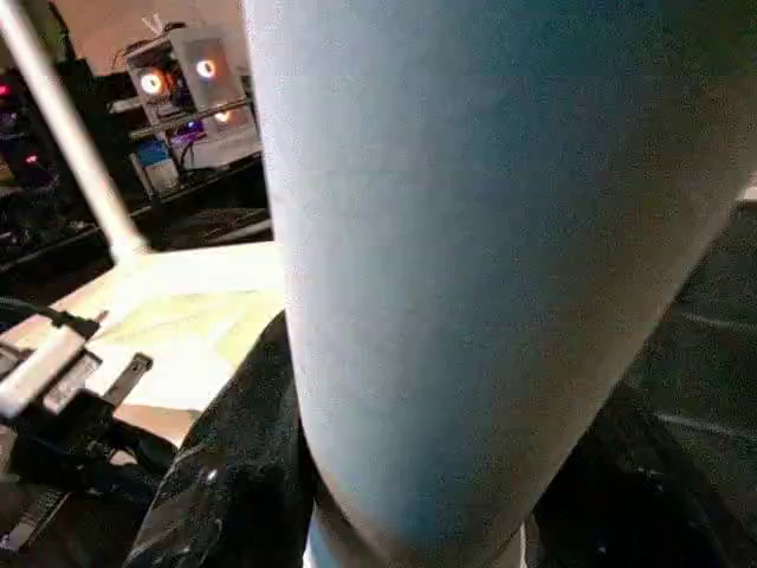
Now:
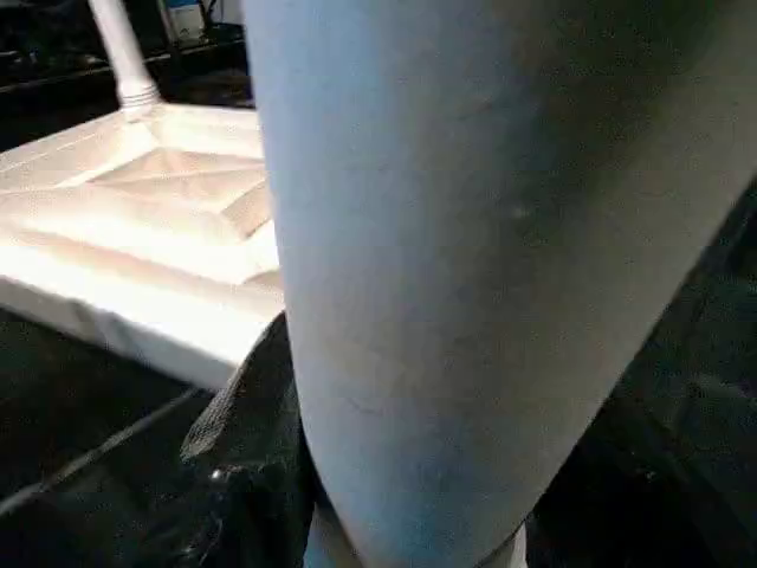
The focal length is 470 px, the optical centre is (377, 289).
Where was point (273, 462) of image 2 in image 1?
on the gripper
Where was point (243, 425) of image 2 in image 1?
on the gripper
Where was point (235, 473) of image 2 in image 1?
on the gripper
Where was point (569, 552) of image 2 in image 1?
on the gripper
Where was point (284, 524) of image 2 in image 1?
on the gripper
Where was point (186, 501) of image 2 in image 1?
on the gripper
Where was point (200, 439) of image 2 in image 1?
on the gripper
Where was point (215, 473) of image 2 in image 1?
on the gripper
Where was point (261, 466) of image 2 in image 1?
on the gripper
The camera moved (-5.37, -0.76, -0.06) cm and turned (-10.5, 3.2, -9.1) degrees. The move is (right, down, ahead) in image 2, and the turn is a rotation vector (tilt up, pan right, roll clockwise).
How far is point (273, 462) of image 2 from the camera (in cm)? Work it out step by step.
Same point in image 1: it moves with the camera, so can't triangulate
Estimated depth ≈ 6.5 cm
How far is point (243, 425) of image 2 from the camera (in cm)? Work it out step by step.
Same point in image 1: it moves with the camera, so can't triangulate
Estimated depth ≈ 6.9 cm
